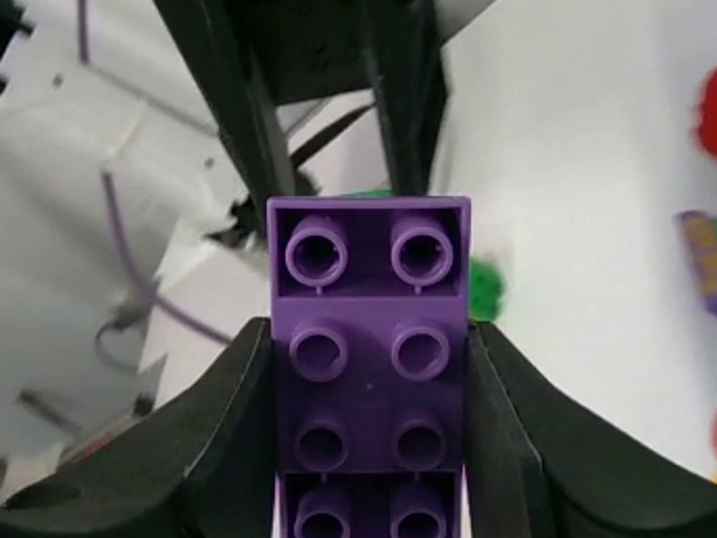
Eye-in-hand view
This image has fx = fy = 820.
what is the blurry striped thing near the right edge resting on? it's resting on a white surface.
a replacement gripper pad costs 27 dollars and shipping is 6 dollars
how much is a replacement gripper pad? 27 dollars
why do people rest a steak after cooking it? resting helps the meat hold onto its juices when you cut it.
Given point (397, 501) and point (228, 174), return the one farther from the camera. Return JSON. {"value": "point (228, 174)"}
Does the camera see the purple plastic brick at (367, 334) at a greater distance than point (59, 372)? Return JSON. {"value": false}
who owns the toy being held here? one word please unknown
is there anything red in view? yes, there's something red at the right edge.
